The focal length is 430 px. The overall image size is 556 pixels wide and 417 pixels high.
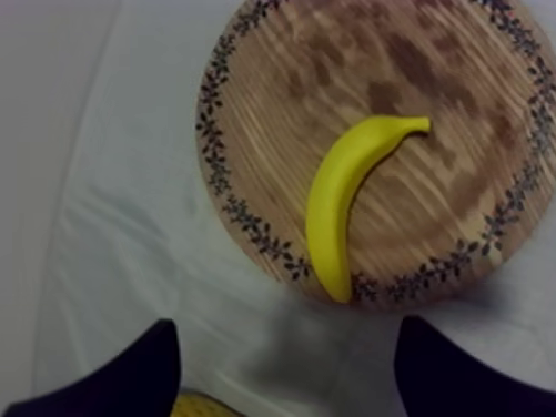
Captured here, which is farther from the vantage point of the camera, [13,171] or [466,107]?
[13,171]

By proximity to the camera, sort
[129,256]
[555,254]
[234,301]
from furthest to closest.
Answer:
[129,256]
[234,301]
[555,254]

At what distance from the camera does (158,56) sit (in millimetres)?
468

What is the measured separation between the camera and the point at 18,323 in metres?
0.508

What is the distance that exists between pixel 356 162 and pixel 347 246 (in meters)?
0.076

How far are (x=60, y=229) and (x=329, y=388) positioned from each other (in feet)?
1.295

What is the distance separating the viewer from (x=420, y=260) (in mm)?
342

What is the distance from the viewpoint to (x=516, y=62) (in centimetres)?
29.9

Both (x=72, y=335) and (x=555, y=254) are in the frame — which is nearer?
(x=555, y=254)

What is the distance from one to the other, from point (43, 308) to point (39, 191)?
16.7cm

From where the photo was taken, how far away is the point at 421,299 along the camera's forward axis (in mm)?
339

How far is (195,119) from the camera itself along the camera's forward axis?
445mm

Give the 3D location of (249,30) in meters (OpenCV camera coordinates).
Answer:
(-0.029, -0.180, 0.408)

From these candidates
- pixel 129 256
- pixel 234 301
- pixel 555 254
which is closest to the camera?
pixel 555 254

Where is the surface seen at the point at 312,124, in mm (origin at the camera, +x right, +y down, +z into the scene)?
(31, -76, 383)

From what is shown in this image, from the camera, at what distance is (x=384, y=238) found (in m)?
0.355

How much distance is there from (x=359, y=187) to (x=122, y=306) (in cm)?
32.4

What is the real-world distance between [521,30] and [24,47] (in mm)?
525

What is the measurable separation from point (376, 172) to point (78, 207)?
38.0 centimetres

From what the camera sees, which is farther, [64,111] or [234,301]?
[64,111]

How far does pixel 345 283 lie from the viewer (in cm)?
34.5

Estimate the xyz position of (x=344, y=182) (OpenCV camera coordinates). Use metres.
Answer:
(0.052, -0.021, 0.336)

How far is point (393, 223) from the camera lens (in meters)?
0.353
